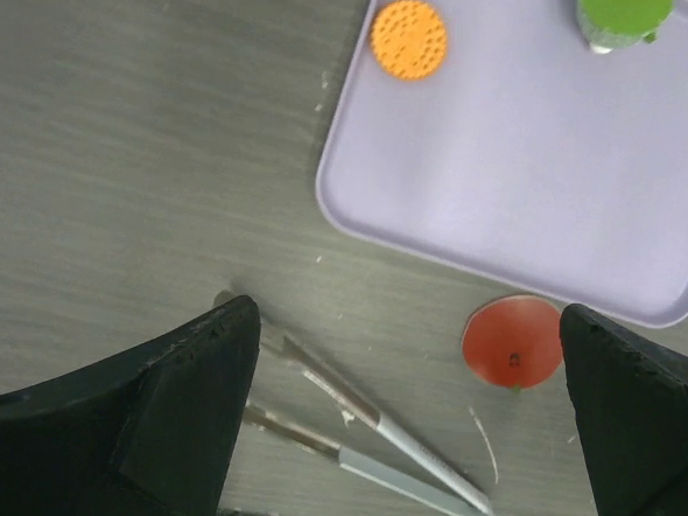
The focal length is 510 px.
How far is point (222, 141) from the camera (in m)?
0.323
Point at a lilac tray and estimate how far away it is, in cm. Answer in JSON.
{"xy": [550, 167], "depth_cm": 35.7}
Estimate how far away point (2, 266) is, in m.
0.323
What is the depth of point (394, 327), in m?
0.374
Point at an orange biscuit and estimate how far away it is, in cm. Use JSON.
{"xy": [409, 29], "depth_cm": 30.9}
